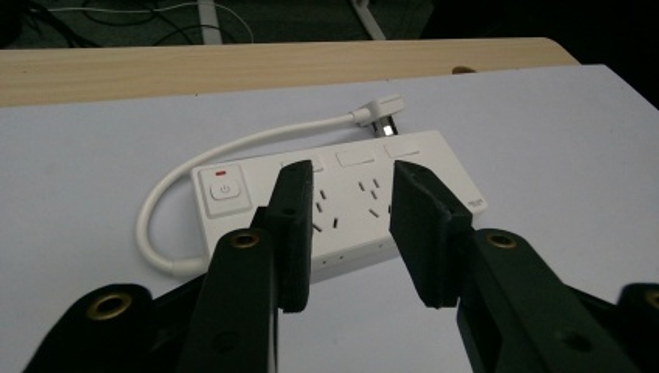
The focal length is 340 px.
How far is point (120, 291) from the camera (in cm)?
6.2
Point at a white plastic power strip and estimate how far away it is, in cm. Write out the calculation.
Location: (353, 165)
Endpoints: (331, 147), (350, 262)
Apparent size = √((350 − 331)² + (262 − 147)²) = 117 px
Real size ≈ 8.9 cm
Depth = focal length × real size / apparent size = 340 × 8.9 / 117 = 25.9 cm
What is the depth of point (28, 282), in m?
0.193
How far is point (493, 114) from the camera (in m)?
0.377
